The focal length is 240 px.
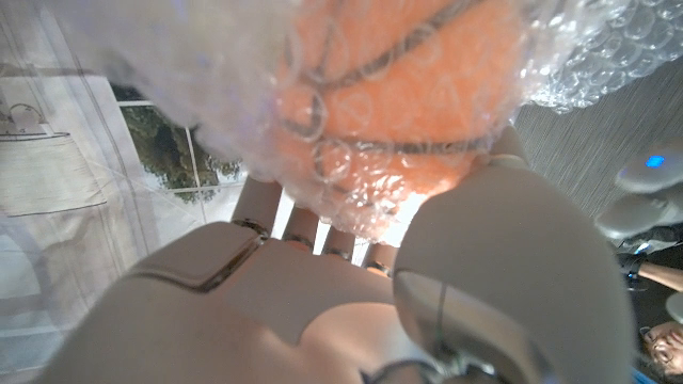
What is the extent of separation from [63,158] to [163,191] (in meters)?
0.118

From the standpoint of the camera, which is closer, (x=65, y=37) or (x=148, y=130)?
(x=65, y=37)

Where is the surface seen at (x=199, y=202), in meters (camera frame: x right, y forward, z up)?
(-0.251, 0.406, -0.003)

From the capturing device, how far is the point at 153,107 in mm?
344

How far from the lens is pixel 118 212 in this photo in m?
0.382

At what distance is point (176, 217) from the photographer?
1.325 ft

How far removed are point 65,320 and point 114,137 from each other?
0.322 meters

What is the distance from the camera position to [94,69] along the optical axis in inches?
11.83

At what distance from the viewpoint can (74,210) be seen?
14.29 inches

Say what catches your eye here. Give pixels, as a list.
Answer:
- ball (395, 85)
- clear wrap (183, 64)

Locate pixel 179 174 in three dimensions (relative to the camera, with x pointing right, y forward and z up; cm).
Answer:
(-27.0, 38.7, 3.9)

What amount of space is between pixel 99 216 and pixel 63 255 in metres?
0.085

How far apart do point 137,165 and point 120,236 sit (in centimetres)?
11.8

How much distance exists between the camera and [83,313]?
0.412m

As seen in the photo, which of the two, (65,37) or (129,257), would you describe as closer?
(65,37)

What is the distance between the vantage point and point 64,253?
37.9 centimetres

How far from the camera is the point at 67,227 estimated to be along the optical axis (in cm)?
36.9
